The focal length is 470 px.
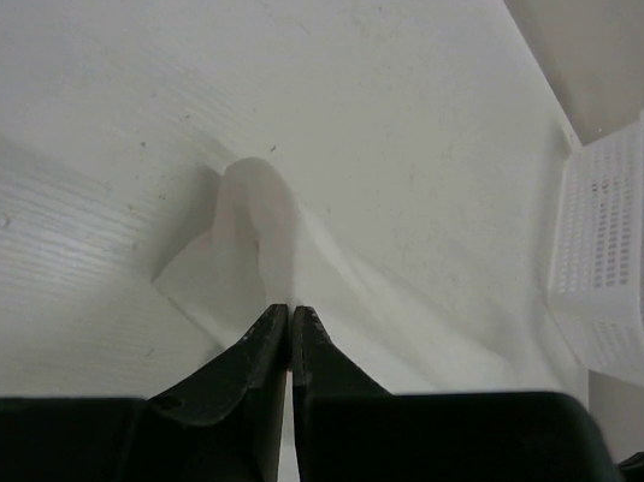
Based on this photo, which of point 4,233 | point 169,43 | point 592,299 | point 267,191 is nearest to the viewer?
point 4,233

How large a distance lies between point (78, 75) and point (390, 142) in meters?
0.227

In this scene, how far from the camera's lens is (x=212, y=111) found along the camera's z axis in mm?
234

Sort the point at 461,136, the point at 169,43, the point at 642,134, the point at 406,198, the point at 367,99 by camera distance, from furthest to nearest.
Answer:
the point at 642,134
the point at 461,136
the point at 406,198
the point at 367,99
the point at 169,43

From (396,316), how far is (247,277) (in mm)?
142

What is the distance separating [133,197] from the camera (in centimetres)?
19.8

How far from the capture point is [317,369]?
0.295 feet

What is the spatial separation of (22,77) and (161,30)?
70 mm

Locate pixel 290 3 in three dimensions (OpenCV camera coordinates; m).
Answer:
(-0.019, -0.143, 0.287)

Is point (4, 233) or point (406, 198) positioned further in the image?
point (406, 198)

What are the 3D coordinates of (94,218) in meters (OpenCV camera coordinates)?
(-0.091, -0.009, 0.184)

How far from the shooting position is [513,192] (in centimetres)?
54.8

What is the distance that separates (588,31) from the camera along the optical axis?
2.115 feet

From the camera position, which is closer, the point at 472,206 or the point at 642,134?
the point at 472,206

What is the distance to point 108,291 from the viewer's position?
0.608 feet

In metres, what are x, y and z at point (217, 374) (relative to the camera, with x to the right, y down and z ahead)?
(-0.020, 0.026, 0.088)

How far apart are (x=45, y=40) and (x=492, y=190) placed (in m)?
0.431

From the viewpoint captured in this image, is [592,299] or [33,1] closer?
[33,1]

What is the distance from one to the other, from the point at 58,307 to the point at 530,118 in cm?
60.4

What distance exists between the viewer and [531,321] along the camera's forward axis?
1.821ft

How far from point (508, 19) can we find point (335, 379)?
0.622m

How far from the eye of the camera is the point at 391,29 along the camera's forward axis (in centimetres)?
37.5

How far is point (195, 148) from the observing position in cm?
22.4
